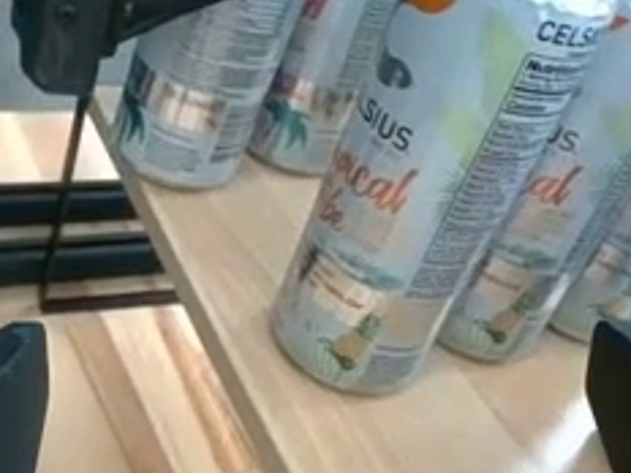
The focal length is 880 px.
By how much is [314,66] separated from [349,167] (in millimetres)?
117

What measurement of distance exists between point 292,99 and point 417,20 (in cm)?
15.0

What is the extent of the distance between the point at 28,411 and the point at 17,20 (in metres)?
0.183

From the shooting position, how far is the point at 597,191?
0.300 m

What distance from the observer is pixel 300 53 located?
0.374 meters

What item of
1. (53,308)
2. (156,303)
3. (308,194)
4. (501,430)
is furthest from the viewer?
(156,303)

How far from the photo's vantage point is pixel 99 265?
52.8 cm

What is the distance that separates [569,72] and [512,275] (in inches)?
3.74

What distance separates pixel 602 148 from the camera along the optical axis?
11.34 inches

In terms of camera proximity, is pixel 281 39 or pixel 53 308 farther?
pixel 53 308

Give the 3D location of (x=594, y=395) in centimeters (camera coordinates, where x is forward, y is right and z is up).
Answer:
(11.2, 3.4, -1.9)

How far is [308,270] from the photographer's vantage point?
0.296 m

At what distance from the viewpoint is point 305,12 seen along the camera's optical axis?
365 mm

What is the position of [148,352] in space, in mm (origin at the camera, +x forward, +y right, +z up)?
(498, -95, -65)

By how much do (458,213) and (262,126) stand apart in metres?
0.154

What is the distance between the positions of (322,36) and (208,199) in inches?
3.28

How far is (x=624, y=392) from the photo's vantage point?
0.103m

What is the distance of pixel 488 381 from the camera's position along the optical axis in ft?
1.109

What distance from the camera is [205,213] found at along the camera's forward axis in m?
0.365

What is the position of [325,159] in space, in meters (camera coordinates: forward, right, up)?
(0.406, 0.004, 0.036)

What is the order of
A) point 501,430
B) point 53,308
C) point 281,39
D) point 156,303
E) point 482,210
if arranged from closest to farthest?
point 482,210 < point 501,430 < point 281,39 < point 53,308 < point 156,303

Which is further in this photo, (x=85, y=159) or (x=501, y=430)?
(x=85, y=159)

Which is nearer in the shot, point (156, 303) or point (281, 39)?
point (281, 39)
